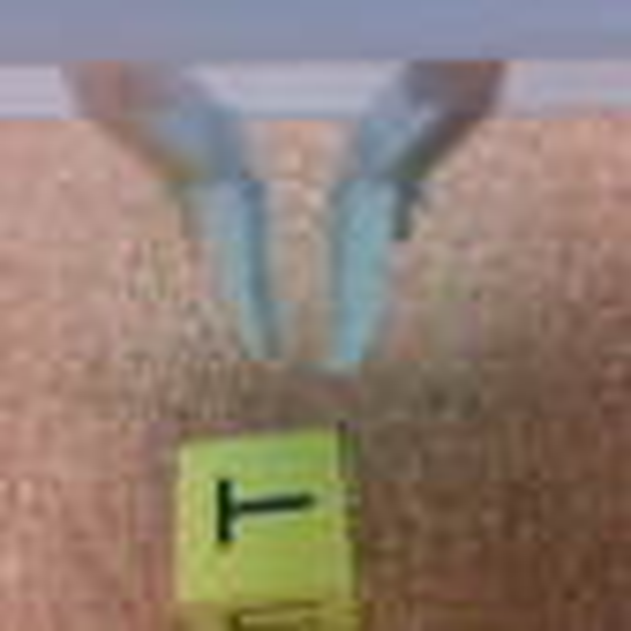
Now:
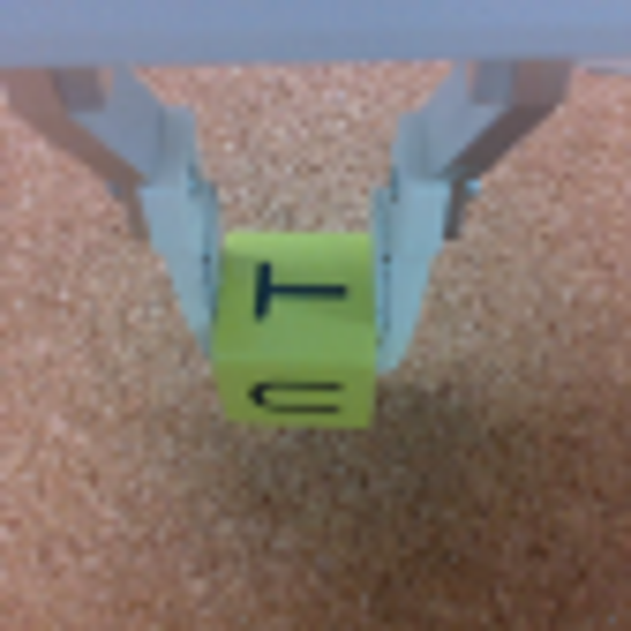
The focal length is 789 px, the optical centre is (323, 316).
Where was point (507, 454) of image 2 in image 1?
[610, 587]
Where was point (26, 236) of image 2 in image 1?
out of view
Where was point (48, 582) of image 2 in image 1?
out of view
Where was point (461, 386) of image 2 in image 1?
[531, 510]
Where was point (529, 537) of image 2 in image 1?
out of view
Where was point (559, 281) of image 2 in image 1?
[600, 358]
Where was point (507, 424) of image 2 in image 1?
[597, 548]
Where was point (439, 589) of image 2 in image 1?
out of view
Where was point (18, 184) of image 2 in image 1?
out of view
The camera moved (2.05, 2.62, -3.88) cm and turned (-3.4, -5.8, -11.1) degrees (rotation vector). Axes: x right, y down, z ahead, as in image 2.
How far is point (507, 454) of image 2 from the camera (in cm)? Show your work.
Same point in image 1: (610, 587)
Lens distortion: small
Without the rotation = (610, 587) rotated by (3.4, 5.8, 11.1) degrees = (641, 604)
Disparity in y = 604 − 454 = 150 px
Pixels from centre = 604 − 316 = 288 px
Depth = (focal length × move down − pixels from centre × move ahead) ÷ disparity = (789 × 2.62 − 288 × (-3.88)) ÷ 150 = (2067.18 − (-1117.44)) ÷ 150 = 3184.62 ÷ 150 = 21.2 cm
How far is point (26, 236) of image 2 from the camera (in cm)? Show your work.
Same point in image 1: out of view, so can't triangulate
Depth ≈ 26.8 cm
